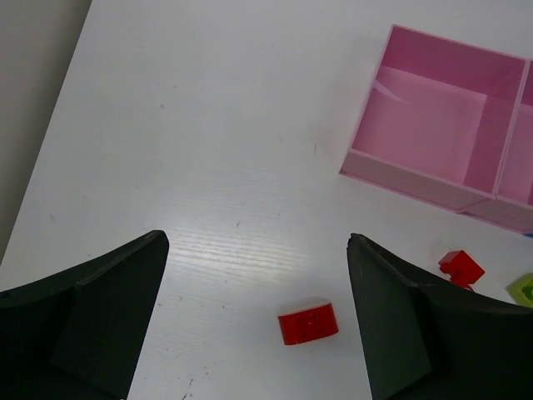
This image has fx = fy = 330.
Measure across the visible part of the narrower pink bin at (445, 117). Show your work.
True size ~ 17.8 cm
Edges: (435, 204), (481, 49)
Apparent size = sqrt((481 - 435)**2 + (204 - 49)**2) = 162 px
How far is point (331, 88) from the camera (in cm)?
43.4
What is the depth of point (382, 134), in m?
0.411
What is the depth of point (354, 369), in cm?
35.4
